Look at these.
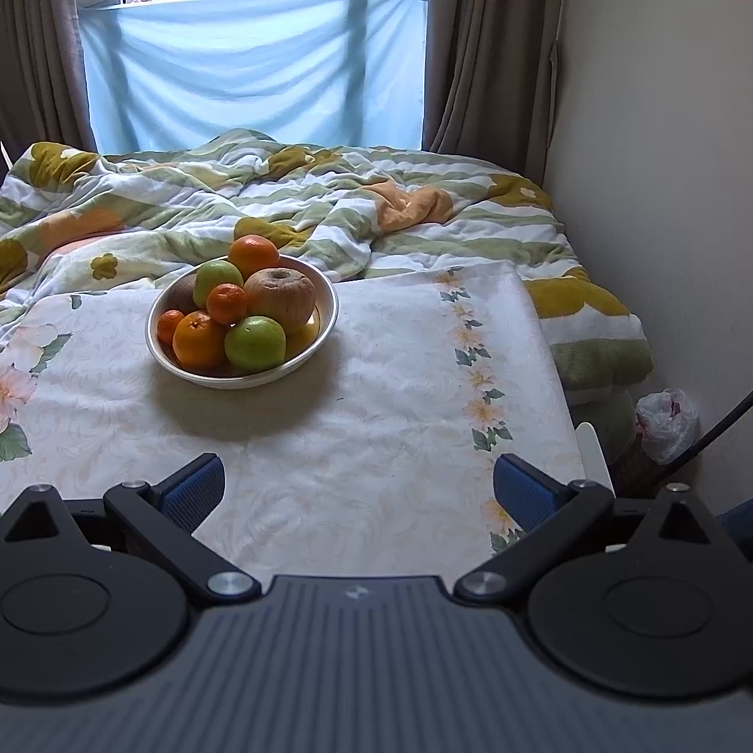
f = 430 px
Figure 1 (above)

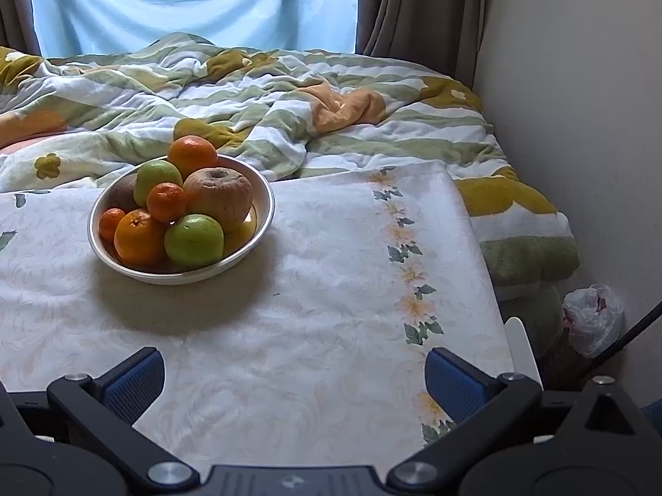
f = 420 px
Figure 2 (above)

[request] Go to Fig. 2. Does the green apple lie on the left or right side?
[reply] left
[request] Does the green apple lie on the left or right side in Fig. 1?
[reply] left
